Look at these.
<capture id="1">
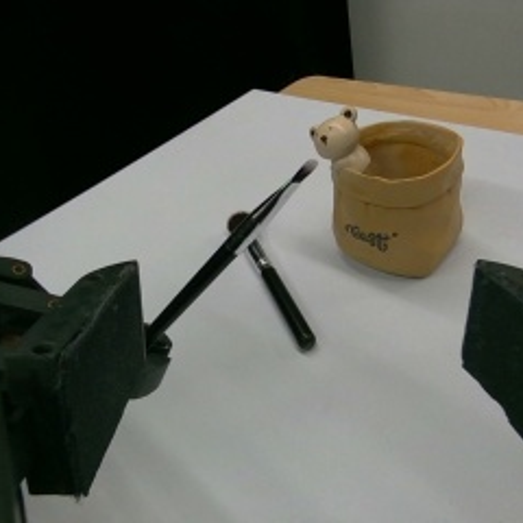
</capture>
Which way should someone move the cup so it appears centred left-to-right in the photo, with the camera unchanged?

Left.

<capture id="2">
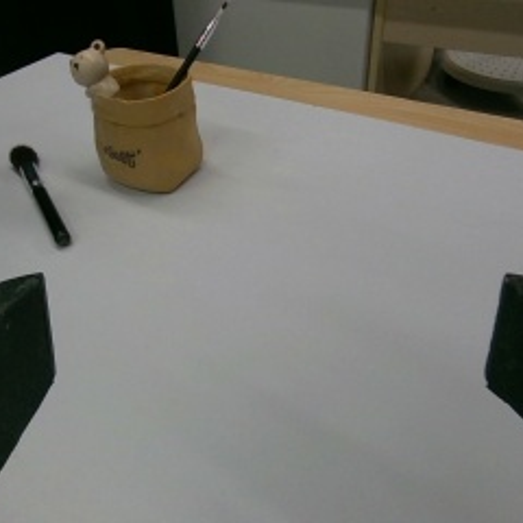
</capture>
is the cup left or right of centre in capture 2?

Left.

